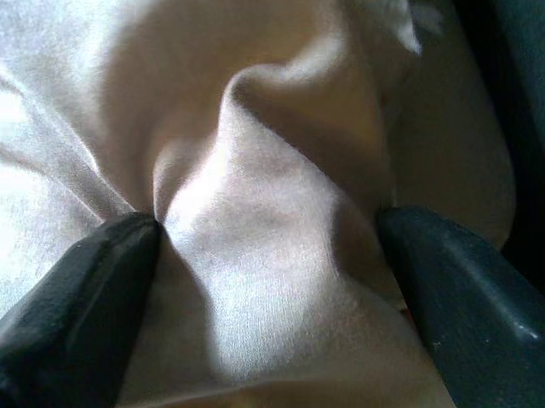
Prompt: How far off is the spot at pixel (x=446, y=303) from whoever took this picture (centimetres)? A rough figure will do. Say it as you would aloud.
Response: Seven centimetres.

Prompt: From where this photo was taken, how far away is the spot at pixel (x=518, y=40) (centimetres)? A rough figure will do. Say it as you would aloud.
Response: Sixteen centimetres.

Prompt: How far is the spot at pixel (x=163, y=182) located from the spot at pixel (x=256, y=299) (centimetres)? A rough figure will do. Say it as you would aloud.
Response: Four centimetres.

Prompt: Checking: how far is the spot at pixel (x=318, y=165) from my camera right now (centimetres)? A rough figure will do. Say it as you would aloud.
Response: Nine centimetres.

Prompt: If you measured straight from the spot at pixel (x=318, y=165) to the spot at pixel (x=95, y=113) with a ruler, what would you get (centimetres)? A rough figure will do. Say it as you would aloud.
Response: Six centimetres.

Prompt: Please report the distance between the lens and the spot at pixel (x=54, y=29). In centimetres, please. A rough figure will do. Say it as you would aloud.
Response: Eight centimetres.

Prompt: Work out how far the spot at pixel (x=446, y=303) is from the spot at pixel (x=518, y=40). In centimetres, please. A rough figure will do. Say it as you would aloud.
Response: Sixteen centimetres.

